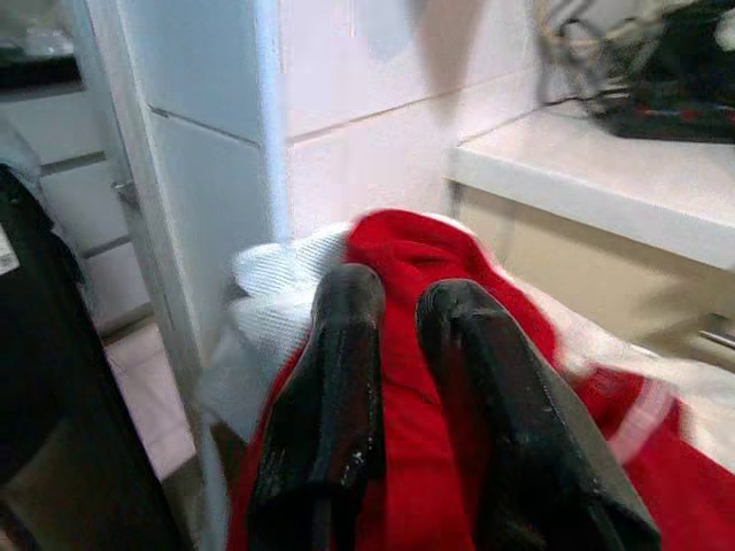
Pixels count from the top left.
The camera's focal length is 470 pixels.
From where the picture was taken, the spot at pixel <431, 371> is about 9.2 centimeters away.
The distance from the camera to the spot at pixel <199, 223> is 35.7 centimeters.
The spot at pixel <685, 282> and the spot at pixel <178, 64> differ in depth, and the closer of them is the spot at pixel <178, 64>.
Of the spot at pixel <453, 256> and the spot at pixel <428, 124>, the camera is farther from the spot at pixel <428, 124>.
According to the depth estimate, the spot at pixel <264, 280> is 25.6 centimeters from the camera.
